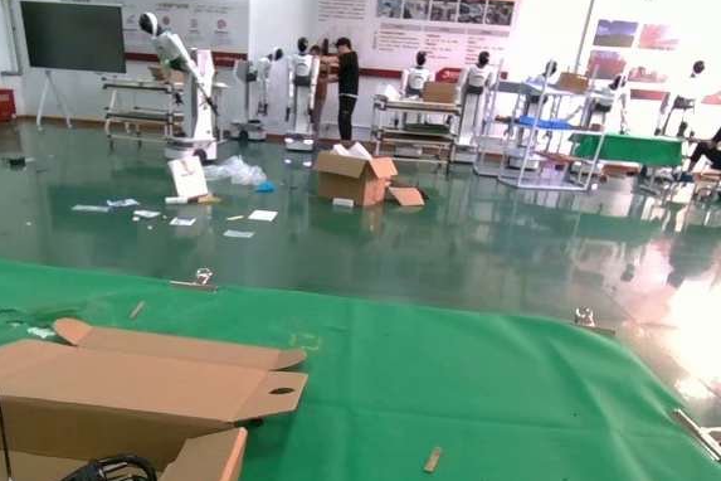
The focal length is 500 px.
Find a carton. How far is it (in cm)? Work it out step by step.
Location: (356, 179)
Endpoints: (352, 200), (356, 157)
Apparent size = √((356 - 352)² + (200 - 157)²) = 43 px
True size ≈ 34.5 cm
Depth = focal length × true size / apparent size = 500 × 34.5 / 43 = 401.2 cm
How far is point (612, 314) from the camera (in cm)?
257.3
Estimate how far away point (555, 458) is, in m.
0.453
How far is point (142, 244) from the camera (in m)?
3.042
